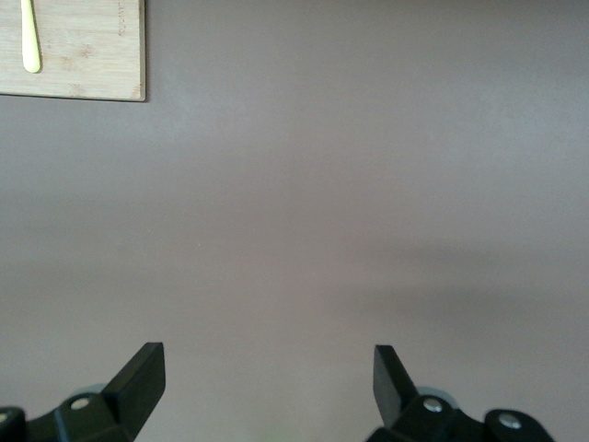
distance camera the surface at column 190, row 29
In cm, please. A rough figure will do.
Roughly 52 cm from the viewpoint.

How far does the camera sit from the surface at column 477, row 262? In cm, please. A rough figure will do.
Around 57 cm.

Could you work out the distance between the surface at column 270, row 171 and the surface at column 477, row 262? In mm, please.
Straight line: 360 mm.

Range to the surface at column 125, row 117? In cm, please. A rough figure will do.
It's about 55 cm away.

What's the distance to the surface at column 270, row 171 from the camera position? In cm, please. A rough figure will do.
Around 55 cm.

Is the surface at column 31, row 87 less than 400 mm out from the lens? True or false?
False.

